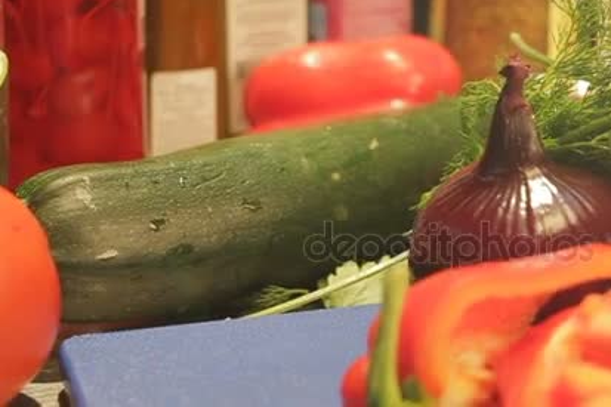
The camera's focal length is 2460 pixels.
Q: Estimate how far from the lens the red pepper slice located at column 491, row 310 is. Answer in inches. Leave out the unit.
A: 27.1
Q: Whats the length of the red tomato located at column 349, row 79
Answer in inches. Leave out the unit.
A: 3.6
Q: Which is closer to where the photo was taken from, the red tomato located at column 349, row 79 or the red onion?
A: red onion
